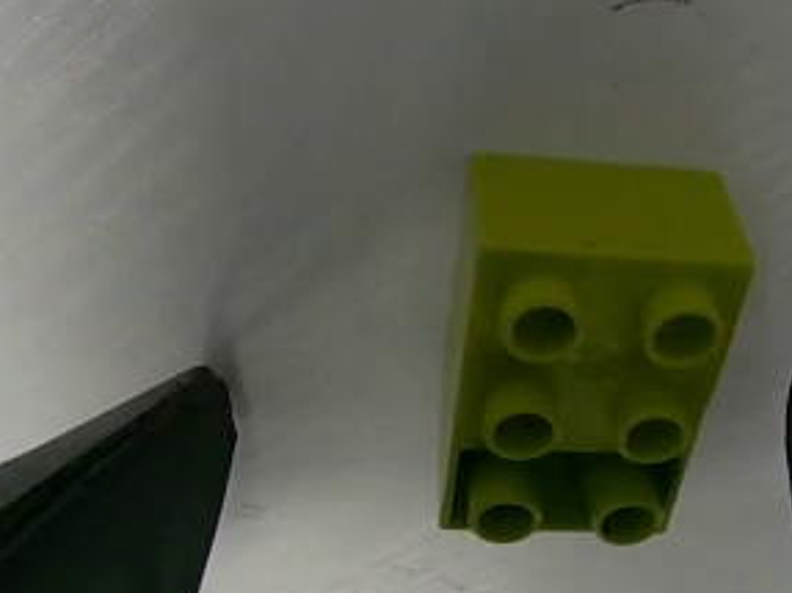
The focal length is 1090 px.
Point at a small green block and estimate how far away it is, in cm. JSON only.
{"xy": [602, 274], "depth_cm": 12.0}
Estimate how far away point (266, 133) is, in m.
0.13
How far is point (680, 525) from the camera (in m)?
0.18
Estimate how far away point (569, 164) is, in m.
0.13
